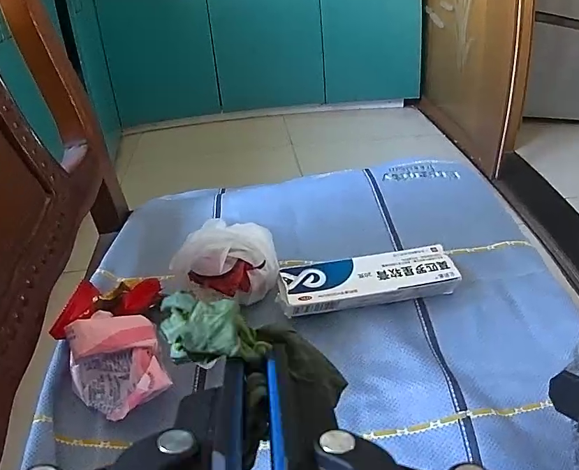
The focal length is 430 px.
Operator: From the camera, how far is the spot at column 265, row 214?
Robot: It's about 42.0 cm away.
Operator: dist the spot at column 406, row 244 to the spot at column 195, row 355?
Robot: It comes to 28.4 cm.
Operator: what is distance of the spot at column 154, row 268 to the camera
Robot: About 36.4 cm.
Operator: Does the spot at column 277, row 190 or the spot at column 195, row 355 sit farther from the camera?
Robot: That's the spot at column 277, row 190.
